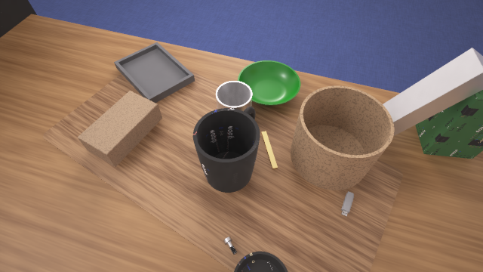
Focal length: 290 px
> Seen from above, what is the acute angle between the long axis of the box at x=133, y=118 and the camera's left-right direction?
60 deg
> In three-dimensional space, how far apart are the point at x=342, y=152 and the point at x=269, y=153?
11.6cm
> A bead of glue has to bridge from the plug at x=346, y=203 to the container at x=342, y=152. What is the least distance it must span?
0.6cm
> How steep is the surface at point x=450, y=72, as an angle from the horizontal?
61 deg
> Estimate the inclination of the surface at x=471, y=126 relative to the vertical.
0 deg
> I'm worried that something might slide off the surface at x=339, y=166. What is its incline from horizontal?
90 deg
